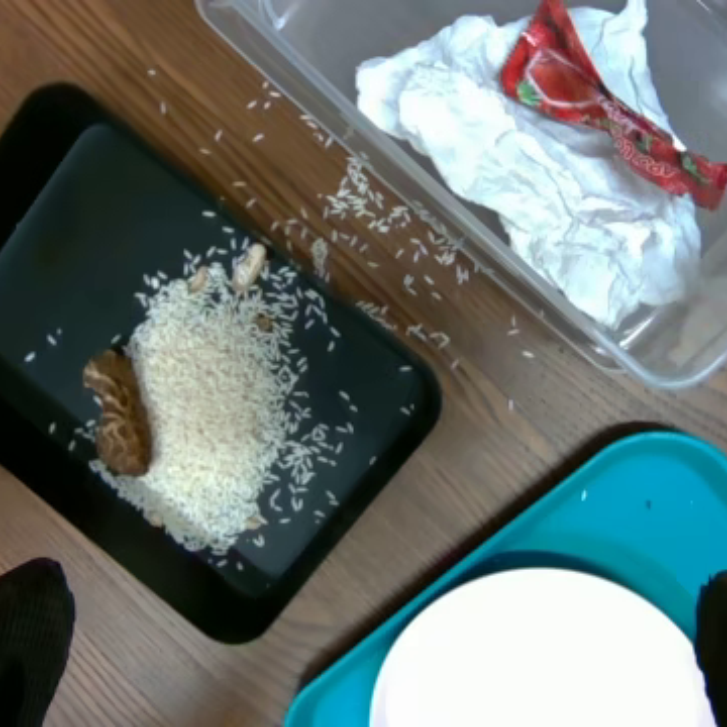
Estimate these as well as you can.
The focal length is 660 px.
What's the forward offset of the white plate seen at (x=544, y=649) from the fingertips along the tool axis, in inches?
Still 7.3 in.

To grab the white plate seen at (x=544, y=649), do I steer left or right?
It's right for the white plate seen at (x=544, y=649).

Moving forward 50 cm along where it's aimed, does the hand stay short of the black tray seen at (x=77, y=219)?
No

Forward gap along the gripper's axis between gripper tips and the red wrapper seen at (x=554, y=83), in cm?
Close to 27.3 cm.

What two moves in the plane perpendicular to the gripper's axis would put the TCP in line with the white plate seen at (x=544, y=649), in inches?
It's 3.4 in to the right and 8.9 in down in the gripper's frame.

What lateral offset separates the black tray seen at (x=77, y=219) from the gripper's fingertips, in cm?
That's 18.0 cm to the left.

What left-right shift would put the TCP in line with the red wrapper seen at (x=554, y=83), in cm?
Should be 7.9 cm to the right.

